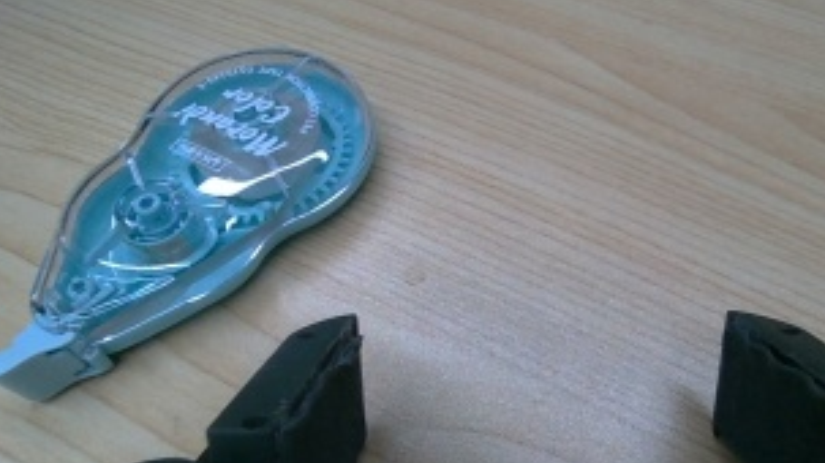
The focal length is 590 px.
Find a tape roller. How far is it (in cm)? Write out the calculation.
Pixel: (197, 175)
Edge pixels: (21, 328), (344, 77)
Apparent size = sqrt((344 - 21)^2 + (328 - 77)^2) = 409 px
Actual size ≈ 8.6 cm
Distance = focal length * actual size / apparent size = 590 * 8.6 / 409 = 12.4 cm
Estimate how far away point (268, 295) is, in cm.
12.1
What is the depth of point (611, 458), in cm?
10.4
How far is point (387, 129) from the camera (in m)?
0.146
